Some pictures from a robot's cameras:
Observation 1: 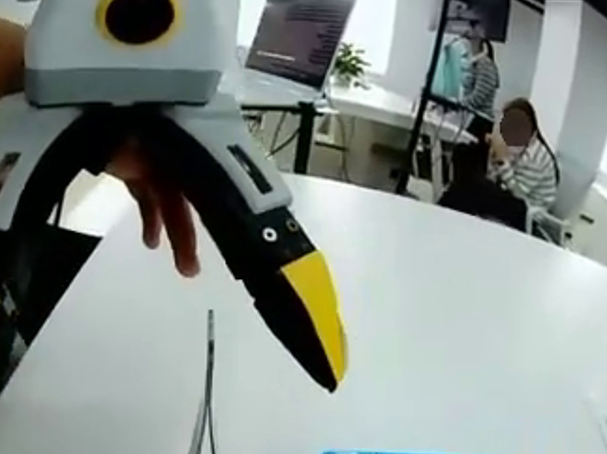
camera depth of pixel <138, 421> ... 218 mm.
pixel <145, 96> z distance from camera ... 142 mm.
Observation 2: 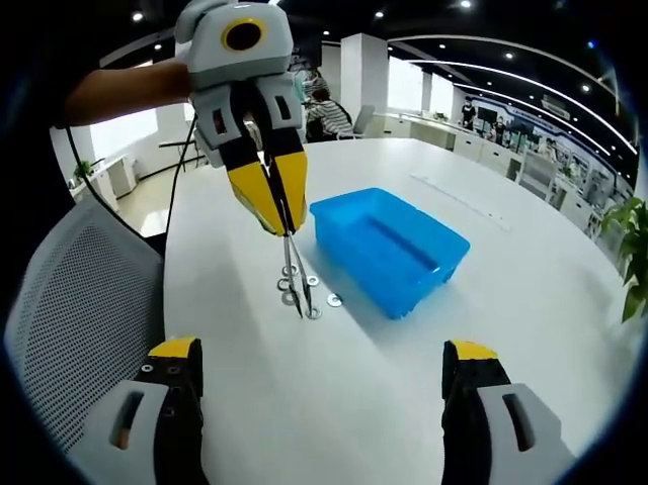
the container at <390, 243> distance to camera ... 285 mm.
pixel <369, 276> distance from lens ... 203 mm.
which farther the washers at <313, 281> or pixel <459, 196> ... Pixel <459, 196>.
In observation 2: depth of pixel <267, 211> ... 117 mm.
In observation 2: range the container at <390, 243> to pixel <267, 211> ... 207 mm.
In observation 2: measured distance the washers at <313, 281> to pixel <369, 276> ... 66 mm.
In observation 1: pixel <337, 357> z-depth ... 137 mm.
